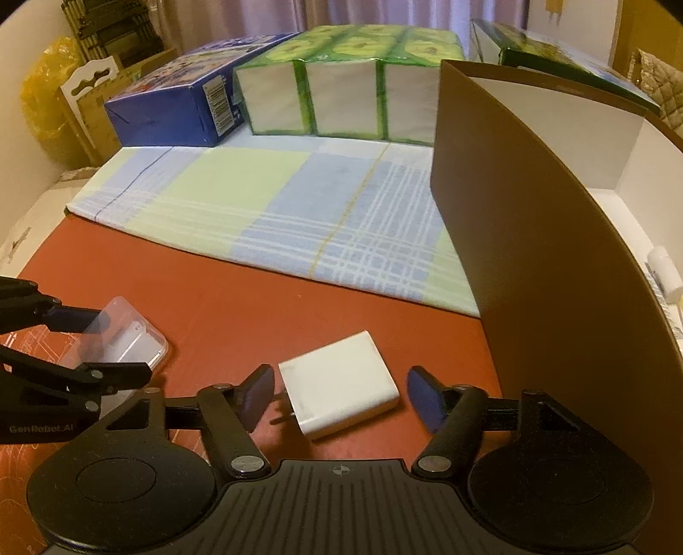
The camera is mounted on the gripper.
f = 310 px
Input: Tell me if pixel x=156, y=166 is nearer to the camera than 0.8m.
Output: Yes
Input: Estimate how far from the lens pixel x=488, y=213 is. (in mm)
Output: About 157mm
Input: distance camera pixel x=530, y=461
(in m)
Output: About 0.052m
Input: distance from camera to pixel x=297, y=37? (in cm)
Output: About 34.1cm
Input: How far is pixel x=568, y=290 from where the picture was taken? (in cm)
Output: About 9.5cm
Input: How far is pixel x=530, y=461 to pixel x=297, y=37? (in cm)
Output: About 50.4cm
